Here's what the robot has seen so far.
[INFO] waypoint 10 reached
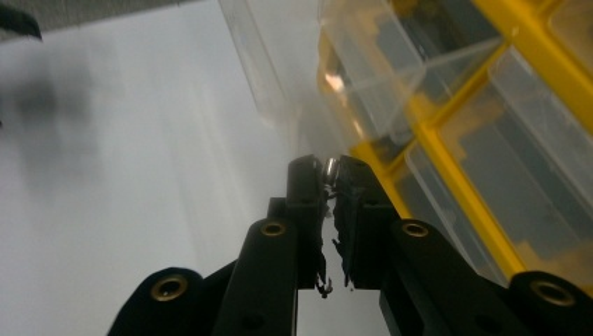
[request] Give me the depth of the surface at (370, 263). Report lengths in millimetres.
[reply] 79 millimeters
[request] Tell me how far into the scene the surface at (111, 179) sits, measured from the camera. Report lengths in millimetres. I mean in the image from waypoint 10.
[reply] 317 millimeters
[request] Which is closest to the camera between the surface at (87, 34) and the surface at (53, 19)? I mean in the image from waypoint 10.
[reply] the surface at (87, 34)
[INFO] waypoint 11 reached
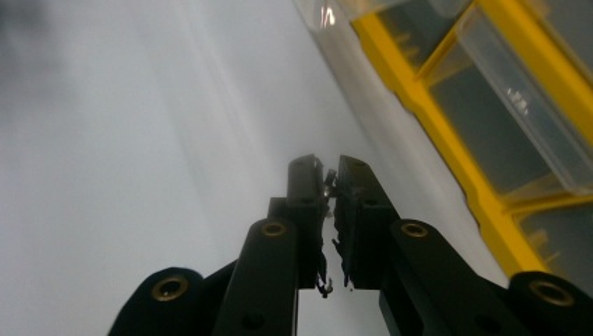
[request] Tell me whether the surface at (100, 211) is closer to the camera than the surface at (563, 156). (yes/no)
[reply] no
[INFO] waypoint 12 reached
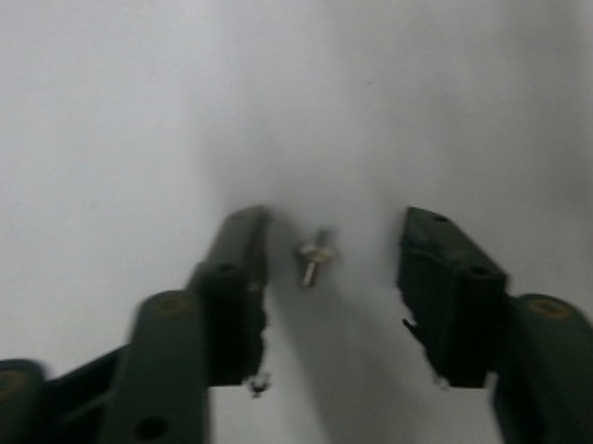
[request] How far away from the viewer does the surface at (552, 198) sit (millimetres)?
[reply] 110 millimeters
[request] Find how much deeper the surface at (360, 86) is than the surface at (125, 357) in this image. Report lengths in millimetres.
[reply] 48 millimeters
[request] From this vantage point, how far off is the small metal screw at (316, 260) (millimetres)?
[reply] 111 millimeters
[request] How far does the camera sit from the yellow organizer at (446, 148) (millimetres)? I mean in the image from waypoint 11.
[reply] 246 millimeters
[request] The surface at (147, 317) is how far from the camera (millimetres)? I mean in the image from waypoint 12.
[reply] 65 millimeters
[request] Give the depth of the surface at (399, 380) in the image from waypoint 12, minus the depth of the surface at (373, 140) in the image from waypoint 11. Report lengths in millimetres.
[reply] -147 millimeters
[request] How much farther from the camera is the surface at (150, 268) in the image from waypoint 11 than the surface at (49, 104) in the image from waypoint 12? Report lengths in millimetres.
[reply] 121 millimeters
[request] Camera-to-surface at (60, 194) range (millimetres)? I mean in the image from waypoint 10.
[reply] 309 millimeters
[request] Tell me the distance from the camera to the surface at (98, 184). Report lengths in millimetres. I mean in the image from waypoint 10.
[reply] 315 millimeters
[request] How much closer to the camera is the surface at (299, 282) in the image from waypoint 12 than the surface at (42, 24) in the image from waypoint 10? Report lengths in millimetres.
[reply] 1069 millimeters
